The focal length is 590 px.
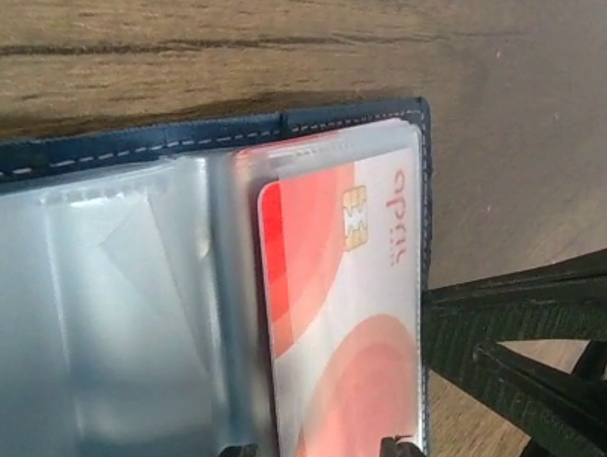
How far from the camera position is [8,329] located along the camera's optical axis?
0.223 ft

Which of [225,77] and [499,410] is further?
[499,410]

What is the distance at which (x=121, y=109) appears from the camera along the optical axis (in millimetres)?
84

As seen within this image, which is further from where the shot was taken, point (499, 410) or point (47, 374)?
point (499, 410)

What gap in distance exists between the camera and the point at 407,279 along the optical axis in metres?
0.13

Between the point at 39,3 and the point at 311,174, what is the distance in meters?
0.05

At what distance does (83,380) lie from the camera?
0.08 meters

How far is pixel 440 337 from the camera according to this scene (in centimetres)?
14.0

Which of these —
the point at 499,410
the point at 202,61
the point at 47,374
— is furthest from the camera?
the point at 499,410

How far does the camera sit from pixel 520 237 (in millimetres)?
227

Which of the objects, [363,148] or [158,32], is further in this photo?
[363,148]

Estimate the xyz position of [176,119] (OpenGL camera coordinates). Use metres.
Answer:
(-0.019, 0.016, -0.092)

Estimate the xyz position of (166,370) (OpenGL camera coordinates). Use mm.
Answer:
(-20, -21, -86)

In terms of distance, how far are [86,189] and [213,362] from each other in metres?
0.03

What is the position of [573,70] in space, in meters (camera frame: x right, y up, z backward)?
(0.120, 0.070, -0.262)

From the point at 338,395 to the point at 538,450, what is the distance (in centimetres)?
21.7

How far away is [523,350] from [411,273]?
5.57 inches

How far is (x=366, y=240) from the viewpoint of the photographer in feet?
0.38

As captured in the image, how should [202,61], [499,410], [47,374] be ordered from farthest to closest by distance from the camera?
[499,410], [202,61], [47,374]

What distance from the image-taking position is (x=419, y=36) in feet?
0.49

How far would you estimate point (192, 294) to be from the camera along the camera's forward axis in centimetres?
8.8

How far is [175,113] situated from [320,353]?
0.159ft

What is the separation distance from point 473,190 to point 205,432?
0.410ft
